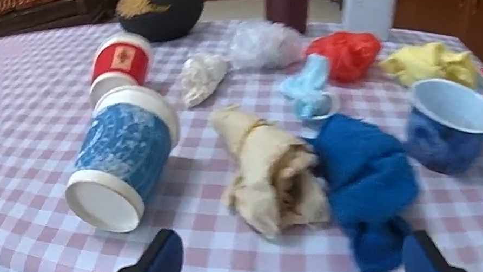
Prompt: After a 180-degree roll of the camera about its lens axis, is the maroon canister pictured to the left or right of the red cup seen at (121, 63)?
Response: left

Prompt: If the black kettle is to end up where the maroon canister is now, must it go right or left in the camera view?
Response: right

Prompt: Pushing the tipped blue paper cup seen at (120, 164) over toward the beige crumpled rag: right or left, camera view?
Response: right

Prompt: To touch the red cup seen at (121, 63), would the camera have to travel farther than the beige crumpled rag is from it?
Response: yes

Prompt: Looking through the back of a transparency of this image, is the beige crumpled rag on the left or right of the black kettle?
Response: left

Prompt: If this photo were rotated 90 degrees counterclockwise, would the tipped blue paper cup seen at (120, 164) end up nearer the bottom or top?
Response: bottom

